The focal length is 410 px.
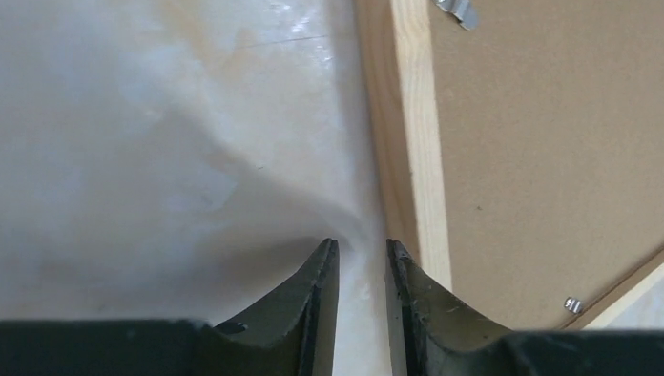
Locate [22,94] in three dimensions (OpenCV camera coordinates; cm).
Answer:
(-7.4, -2.2, 10.3)

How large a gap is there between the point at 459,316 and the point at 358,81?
0.094 m

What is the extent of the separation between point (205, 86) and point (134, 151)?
27 mm

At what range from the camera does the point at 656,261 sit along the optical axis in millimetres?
289

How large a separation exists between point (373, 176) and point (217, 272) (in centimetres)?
6.6

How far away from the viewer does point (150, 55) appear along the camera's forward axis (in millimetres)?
115

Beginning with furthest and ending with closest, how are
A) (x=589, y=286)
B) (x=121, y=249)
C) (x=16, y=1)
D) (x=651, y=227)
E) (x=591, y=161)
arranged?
(x=651, y=227), (x=589, y=286), (x=591, y=161), (x=121, y=249), (x=16, y=1)

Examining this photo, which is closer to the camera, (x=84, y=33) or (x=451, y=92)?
(x=84, y=33)

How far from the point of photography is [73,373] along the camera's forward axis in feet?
0.106

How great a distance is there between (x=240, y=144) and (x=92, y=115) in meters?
0.040

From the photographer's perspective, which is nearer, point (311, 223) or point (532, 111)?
point (311, 223)

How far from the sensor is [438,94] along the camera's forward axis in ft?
0.519

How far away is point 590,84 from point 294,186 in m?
0.168

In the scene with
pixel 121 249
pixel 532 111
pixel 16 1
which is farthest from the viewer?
pixel 532 111

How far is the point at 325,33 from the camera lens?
137 millimetres

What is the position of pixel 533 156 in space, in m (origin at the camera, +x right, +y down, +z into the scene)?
(0.099, -0.015, 0.196)

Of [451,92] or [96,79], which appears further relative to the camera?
[451,92]

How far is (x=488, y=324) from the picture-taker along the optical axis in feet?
0.248

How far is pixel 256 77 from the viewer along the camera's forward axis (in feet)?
0.424

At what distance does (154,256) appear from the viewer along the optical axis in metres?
0.126

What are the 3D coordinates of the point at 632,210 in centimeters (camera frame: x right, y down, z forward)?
(20.0, 1.5, 25.9)

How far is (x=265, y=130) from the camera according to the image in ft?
0.441

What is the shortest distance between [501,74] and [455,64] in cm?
2.8
